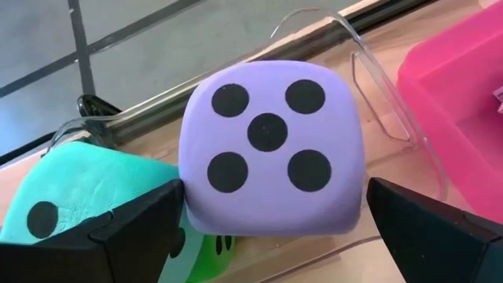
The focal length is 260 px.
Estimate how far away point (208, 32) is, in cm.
139.8
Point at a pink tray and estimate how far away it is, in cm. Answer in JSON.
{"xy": [451, 69], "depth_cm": 25.9}
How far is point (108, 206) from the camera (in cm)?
11.8
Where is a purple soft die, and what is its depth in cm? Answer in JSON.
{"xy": [271, 164], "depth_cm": 10.0}
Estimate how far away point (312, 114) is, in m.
0.103
